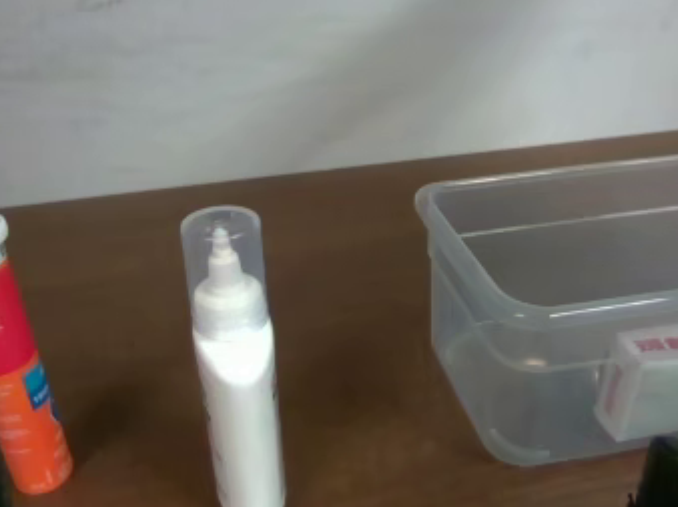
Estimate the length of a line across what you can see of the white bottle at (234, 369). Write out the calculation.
Real size ≈ 2.7 cm
Endpoints: (201, 373), (272, 366)
Size in pixels = sqrt((272 - 201)^2 + (373 - 366)^2) = 71 px
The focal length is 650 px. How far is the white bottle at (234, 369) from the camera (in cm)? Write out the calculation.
Distance from the camera = focal length * real size / size in pixels = 650 * 2.7 / 71 = 24.7 cm
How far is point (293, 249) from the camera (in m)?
0.514
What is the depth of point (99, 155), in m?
0.596
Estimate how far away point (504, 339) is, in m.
0.272
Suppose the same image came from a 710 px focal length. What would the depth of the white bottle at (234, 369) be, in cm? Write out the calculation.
Distance from the camera = focal length * real size / size in pixels = 710 * 2.7 / 71 = 27.0 cm
